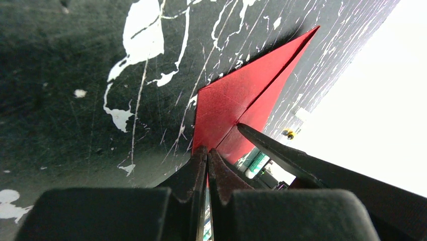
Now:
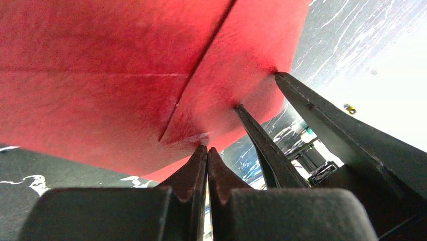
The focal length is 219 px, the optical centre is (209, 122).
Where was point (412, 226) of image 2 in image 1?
out of view
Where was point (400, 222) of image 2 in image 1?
out of view
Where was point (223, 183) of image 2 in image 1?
on the gripper
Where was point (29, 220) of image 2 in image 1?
on the gripper
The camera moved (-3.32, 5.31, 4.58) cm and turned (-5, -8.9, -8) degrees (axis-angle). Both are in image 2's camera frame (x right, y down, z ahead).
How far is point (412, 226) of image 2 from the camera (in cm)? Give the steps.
In image 1: out of view, so can't triangulate
Depth ~ 9.4 cm
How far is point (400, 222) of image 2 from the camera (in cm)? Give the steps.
In image 1: out of view, so can't triangulate
Depth ~ 9.7 cm
